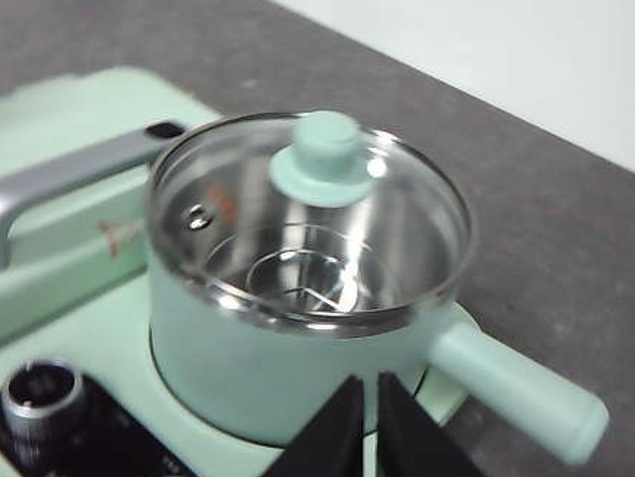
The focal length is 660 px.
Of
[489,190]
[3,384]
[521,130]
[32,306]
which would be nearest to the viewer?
[3,384]

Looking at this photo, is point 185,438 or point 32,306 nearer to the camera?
point 185,438

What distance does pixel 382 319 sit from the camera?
0.270 meters

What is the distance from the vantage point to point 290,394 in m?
0.289

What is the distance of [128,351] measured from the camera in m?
0.347

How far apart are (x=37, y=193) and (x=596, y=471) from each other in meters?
0.349

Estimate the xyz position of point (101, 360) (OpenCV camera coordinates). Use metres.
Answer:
(-0.107, 0.061, 0.340)

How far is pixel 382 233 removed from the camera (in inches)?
13.85

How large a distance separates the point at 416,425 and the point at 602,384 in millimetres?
398

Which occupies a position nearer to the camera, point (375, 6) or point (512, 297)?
point (512, 297)

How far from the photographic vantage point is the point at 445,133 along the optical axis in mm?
682

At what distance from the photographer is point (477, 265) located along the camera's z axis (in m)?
0.525

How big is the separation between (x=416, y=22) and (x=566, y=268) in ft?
1.249

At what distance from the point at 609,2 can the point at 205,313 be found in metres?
0.551

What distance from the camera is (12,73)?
64.9 cm

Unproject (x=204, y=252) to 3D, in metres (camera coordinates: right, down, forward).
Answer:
(-0.059, 0.007, 0.348)

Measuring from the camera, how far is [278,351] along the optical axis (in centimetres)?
27.2

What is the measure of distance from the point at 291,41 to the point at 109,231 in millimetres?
501

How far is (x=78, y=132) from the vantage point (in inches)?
17.17

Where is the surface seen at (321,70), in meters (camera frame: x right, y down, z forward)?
(0.004, -0.191, 0.754)

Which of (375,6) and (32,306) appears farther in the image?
(375,6)

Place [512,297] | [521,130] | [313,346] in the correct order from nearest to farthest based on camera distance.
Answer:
[313,346]
[512,297]
[521,130]

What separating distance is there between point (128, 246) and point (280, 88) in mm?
378
